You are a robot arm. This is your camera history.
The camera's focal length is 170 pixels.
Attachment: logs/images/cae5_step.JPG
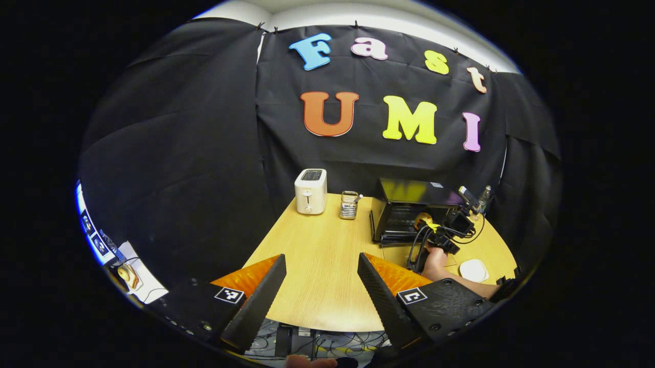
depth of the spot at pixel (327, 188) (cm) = 94
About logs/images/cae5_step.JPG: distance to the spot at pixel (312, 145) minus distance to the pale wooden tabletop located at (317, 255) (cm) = 39
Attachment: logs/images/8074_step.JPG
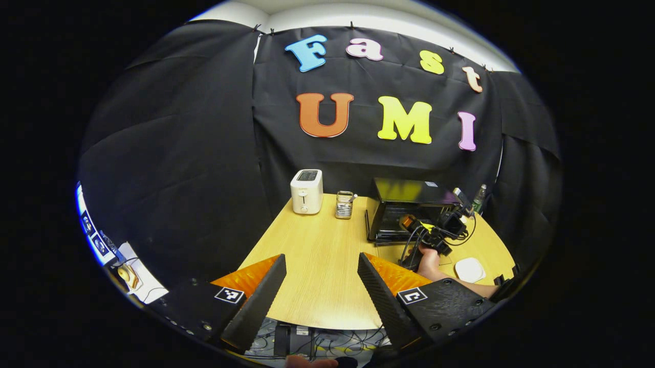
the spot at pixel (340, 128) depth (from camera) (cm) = 81
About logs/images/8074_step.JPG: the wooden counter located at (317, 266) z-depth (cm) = 42
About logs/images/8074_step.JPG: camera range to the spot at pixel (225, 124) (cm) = 59
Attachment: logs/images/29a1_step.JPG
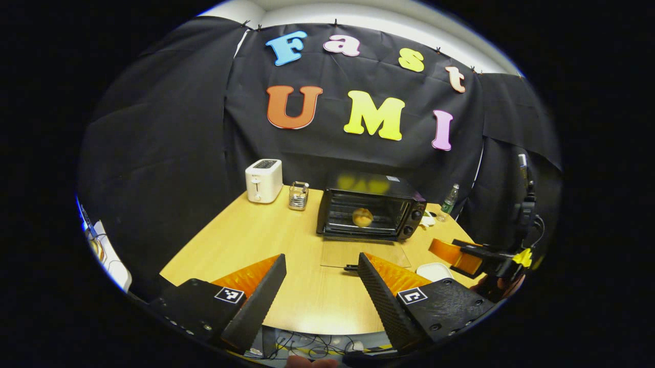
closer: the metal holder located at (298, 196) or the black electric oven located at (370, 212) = black electric oven
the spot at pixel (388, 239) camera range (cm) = 48
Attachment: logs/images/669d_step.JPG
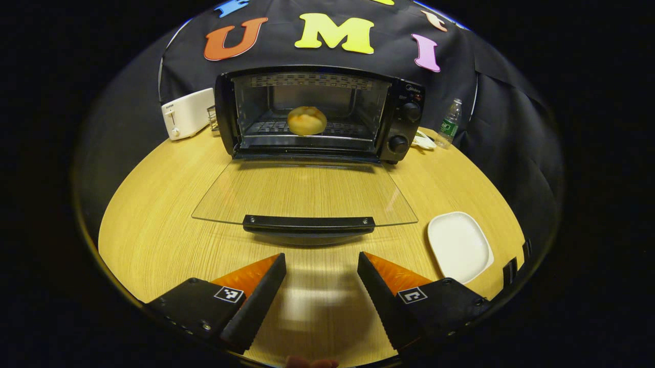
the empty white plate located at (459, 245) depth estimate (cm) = 17
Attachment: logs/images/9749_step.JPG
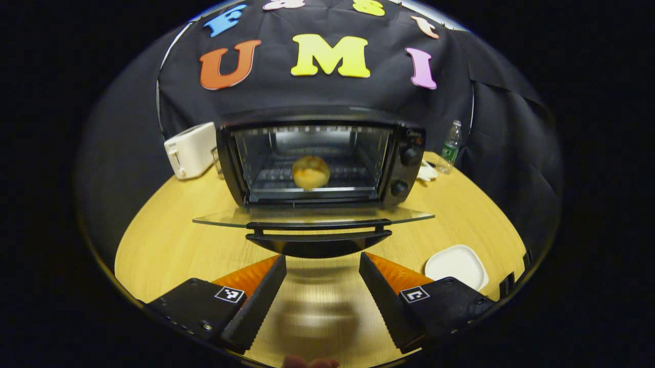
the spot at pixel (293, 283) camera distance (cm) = 17
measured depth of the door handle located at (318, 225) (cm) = 13
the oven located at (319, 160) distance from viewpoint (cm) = 27
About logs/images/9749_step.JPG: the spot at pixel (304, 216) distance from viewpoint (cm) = 28
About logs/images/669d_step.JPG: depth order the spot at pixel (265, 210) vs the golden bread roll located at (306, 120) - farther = golden bread roll located at (306, 120)
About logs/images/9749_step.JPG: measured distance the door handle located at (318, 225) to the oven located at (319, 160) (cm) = 16
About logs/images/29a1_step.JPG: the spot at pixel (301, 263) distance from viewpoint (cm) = 38
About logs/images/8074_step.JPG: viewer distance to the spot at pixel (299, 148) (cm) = 86
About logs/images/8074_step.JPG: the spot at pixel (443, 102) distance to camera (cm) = 67
